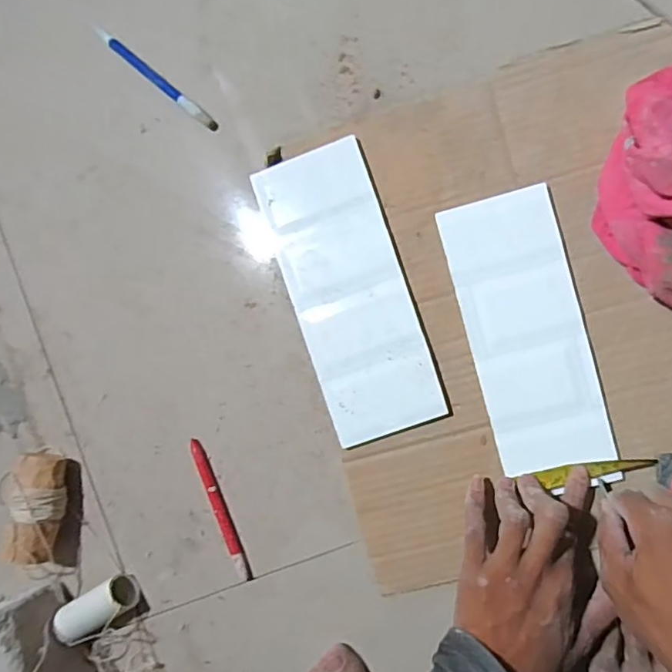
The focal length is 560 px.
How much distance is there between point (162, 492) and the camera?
0.532 m

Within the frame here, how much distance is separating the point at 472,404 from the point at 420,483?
80mm

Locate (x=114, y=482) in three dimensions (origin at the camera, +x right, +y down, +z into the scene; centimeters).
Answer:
(-19.7, 13.6, 54.7)

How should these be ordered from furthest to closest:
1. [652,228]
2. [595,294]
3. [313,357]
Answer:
[313,357] > [595,294] > [652,228]

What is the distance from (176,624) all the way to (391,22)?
563mm

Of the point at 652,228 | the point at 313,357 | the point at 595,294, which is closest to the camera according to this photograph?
the point at 652,228

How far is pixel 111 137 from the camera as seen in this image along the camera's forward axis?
0.555 meters

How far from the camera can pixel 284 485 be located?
1.644ft

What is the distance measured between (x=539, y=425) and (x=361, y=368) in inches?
6.15

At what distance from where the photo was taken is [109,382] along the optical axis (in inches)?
21.79

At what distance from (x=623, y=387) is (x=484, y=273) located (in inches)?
5.82

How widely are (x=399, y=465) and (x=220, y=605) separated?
20.8 centimetres

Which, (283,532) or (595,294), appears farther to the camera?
(283,532)

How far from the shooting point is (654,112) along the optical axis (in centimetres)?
36.2

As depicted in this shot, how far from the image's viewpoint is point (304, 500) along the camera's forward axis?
49.7cm

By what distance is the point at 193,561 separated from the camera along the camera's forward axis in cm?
52.1

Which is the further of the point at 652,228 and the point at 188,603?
the point at 188,603

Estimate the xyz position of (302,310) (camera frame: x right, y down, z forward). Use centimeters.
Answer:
(-2.5, -2.0, 49.8)

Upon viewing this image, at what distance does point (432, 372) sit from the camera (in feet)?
1.500

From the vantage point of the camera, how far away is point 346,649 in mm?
472

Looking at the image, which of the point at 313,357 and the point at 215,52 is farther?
the point at 215,52

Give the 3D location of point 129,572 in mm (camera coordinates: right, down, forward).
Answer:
(-182, 218, 538)

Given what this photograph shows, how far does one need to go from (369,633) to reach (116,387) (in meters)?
0.317
